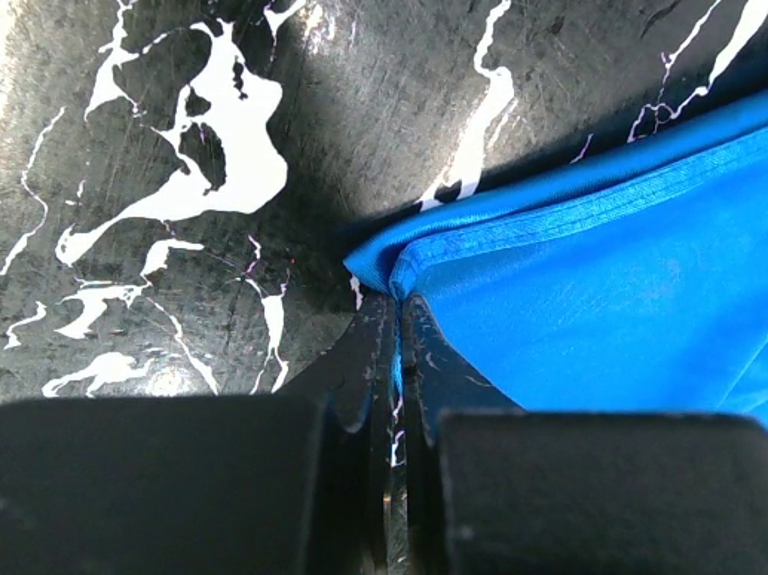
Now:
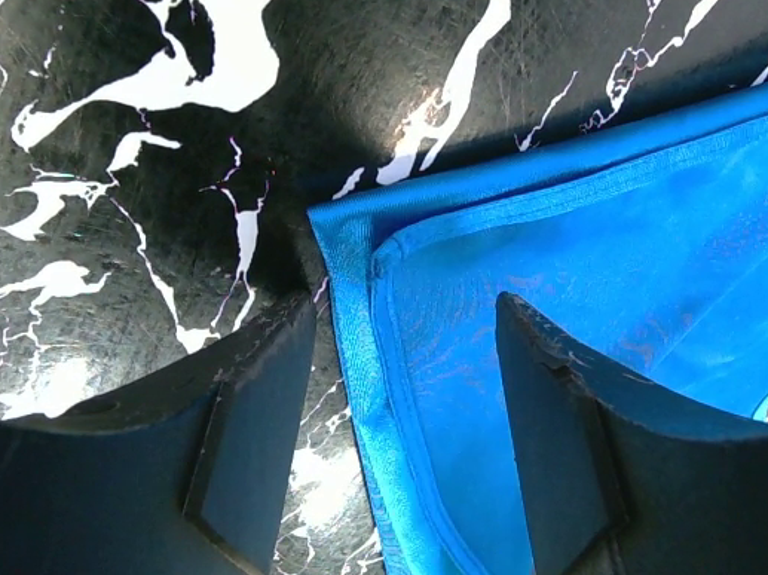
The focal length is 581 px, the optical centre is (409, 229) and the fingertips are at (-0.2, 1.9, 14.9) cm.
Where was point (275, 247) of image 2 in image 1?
[303, 324]
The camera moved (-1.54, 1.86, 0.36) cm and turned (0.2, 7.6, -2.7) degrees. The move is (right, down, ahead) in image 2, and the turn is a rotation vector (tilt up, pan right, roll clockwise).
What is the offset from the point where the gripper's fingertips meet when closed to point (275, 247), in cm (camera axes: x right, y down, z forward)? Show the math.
Match in image 1: (303, 324)
Lens distortion: small
With the camera's turn undone = (303, 324) rotated by (-0.2, -7.6, 2.7) degrees = (216, 322)
Parallax in y = 322 - 247 = 75 px
Pixels from centre = 322 - 229 = 93 px
Depth = (focal length * move down - pixels from centre * move ahead) / parallax = (581 * 1.86 - 93 * 0.36) / 75 = (1080.66 - 33.48) / 75 = 1047.18 / 75 = 14.0 cm
Right of the camera = (x - centre x) * depth / focal length = (275 - 409) * 14.0 / 581 = -3.2 cm
Down from the camera = (y - centre y) * depth / focal length = (247 - 229) * 14.0 / 581 = 0.4 cm
From the fingertips = (right, down, depth) - fingertips = (-3.2, 0.4, 14.0) - (-0.2, 1.9, 14.9) = (-3.0, -1.5, -0.9) cm
Between the fingers? maybe
